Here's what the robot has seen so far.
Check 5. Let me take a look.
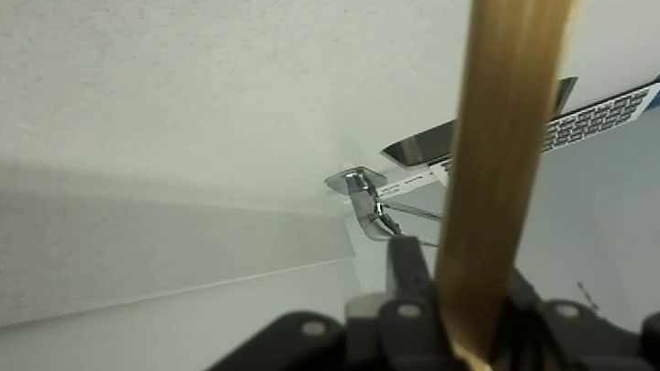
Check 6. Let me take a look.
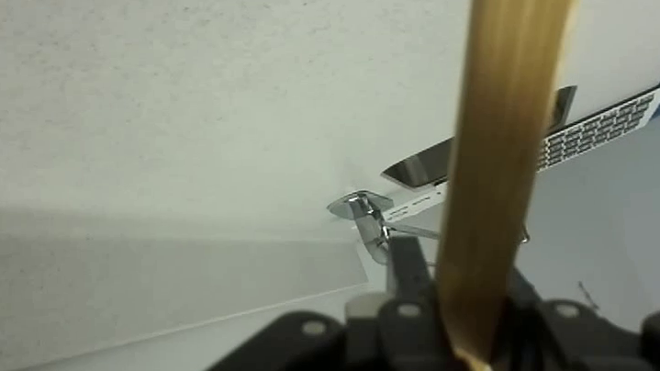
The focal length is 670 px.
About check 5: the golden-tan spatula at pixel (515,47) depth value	3.9 in
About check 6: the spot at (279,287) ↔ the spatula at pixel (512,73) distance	33.7 in
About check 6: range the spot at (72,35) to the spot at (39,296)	11.0 in
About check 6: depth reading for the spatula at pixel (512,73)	4.0 in
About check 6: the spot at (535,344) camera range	4.8 in
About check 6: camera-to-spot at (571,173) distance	77.2 in
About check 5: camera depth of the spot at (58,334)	19.4 in
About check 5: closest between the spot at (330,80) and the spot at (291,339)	The spot at (291,339)
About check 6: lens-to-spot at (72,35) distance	11.2 in
